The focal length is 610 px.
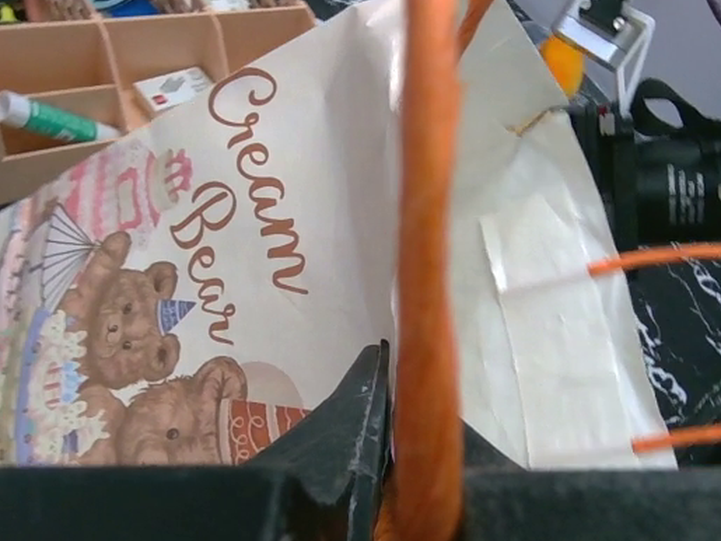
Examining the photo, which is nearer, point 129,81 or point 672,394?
point 129,81

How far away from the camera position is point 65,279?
201mm

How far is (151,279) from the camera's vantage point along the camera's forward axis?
189 mm

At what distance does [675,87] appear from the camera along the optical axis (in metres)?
0.711

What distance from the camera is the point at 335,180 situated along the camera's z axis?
6.85 inches

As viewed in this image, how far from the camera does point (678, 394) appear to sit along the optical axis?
0.511m

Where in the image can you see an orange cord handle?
(429, 229)

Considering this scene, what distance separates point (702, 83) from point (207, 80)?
56.2cm

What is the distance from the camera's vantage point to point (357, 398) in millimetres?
108

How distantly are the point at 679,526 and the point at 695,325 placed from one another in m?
0.617

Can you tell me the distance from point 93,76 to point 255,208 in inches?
12.69

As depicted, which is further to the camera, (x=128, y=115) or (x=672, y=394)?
(x=672, y=394)

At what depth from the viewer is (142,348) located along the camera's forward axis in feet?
0.598

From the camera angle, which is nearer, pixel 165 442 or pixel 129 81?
pixel 165 442

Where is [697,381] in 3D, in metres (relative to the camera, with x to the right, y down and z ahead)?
(0.306, 0.101, 0.525)

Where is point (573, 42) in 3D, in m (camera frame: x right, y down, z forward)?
(0.110, -0.118, 0.310)

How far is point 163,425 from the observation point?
171mm
